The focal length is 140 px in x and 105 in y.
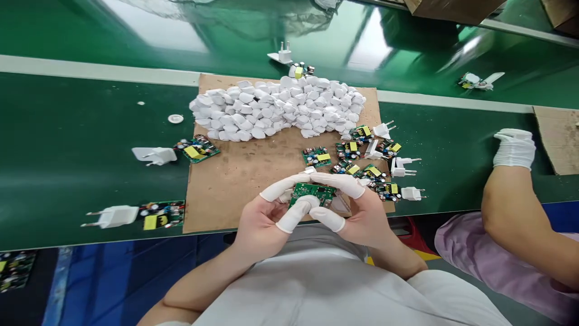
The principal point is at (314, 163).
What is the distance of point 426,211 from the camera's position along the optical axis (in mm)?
320

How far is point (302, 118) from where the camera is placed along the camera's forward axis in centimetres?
25.3

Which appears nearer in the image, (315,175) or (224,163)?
(315,175)

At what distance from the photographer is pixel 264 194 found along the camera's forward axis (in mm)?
160

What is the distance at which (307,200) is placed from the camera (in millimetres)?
158

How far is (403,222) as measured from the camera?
4.299ft

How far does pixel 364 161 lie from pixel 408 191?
12.3 centimetres

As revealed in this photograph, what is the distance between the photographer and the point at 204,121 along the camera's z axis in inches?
9.12

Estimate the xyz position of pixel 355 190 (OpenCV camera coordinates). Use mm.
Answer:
(44, 38, 152)

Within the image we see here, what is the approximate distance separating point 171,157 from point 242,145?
0.112m

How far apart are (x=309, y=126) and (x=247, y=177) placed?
16.8cm

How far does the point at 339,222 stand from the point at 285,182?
0.266 feet

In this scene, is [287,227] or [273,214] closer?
[287,227]

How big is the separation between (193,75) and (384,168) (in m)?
0.453

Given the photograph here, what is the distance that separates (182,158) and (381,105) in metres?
0.437

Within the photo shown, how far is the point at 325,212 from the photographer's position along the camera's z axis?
0.486 feet

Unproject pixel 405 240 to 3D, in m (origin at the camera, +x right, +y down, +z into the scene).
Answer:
(0.461, 0.519, 0.715)

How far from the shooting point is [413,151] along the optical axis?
33.6 centimetres

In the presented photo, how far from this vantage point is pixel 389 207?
29.4 centimetres

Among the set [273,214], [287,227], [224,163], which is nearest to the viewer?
[287,227]

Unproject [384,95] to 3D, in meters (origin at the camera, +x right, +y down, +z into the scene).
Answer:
(0.168, -0.215, 0.341)

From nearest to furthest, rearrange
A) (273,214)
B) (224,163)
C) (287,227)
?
1. (287,227)
2. (273,214)
3. (224,163)
